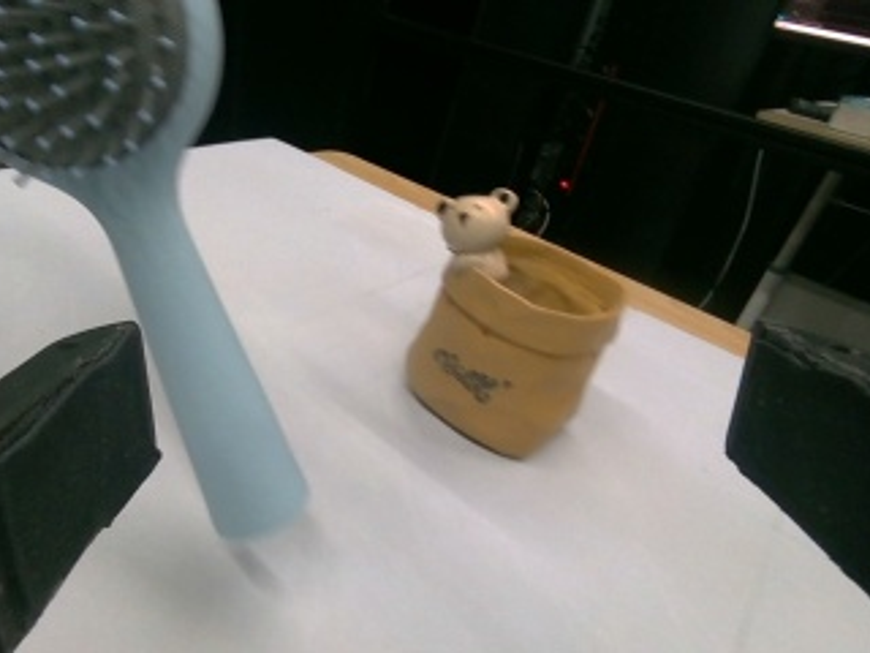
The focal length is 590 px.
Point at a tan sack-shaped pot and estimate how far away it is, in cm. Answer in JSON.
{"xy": [517, 333], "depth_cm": 23.4}
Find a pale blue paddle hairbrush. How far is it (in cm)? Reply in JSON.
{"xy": [72, 82], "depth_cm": 13.2}
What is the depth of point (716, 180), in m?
1.527
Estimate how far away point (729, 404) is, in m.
0.338
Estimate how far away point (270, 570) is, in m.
0.198
